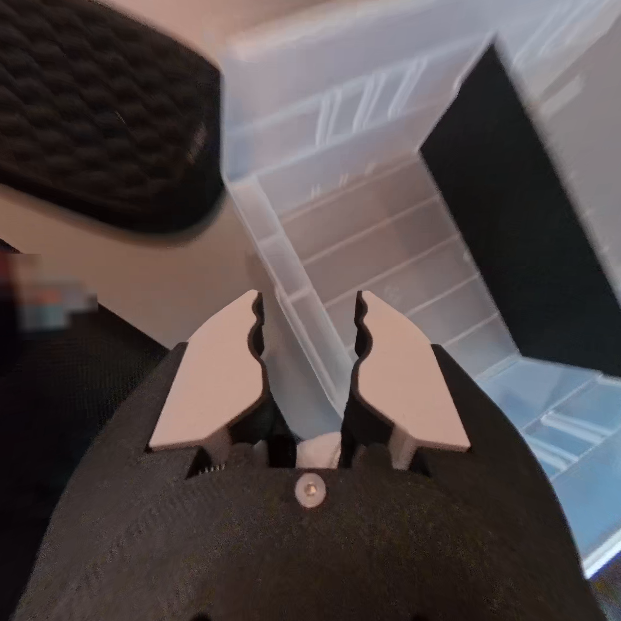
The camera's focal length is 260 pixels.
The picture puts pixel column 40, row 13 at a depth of 151 mm.
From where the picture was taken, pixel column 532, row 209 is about 149 mm away.
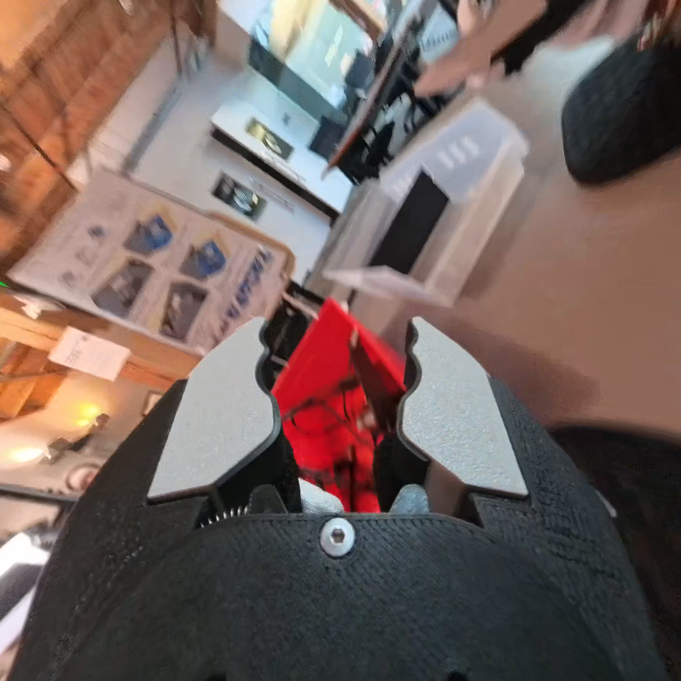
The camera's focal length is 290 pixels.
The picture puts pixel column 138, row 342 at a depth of 4531 mm.
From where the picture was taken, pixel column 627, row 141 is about 229 mm away.
